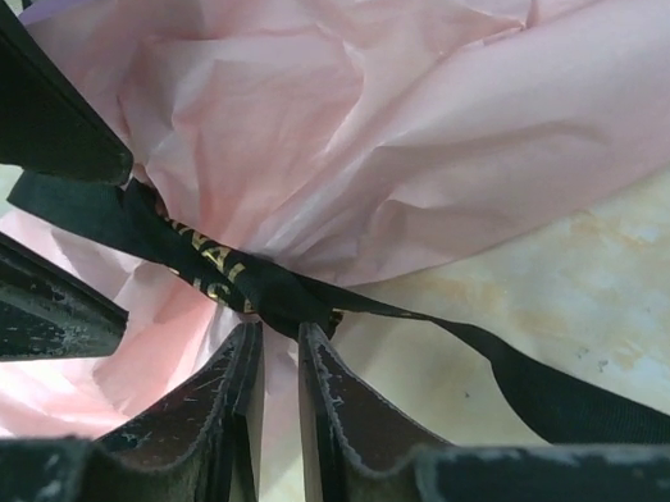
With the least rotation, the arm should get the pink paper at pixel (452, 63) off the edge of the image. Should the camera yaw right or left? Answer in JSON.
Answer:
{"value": "left"}
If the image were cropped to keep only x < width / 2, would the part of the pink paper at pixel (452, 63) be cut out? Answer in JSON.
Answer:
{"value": "yes"}
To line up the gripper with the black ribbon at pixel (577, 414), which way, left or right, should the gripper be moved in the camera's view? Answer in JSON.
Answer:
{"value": "right"}
